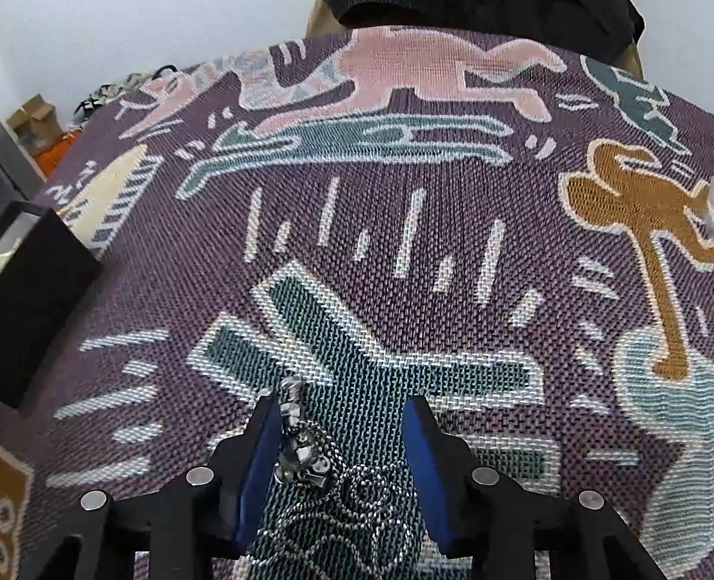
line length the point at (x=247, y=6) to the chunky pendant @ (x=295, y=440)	171.8 cm
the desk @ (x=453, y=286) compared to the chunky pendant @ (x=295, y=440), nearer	The chunky pendant
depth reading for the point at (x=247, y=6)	118.0 cm
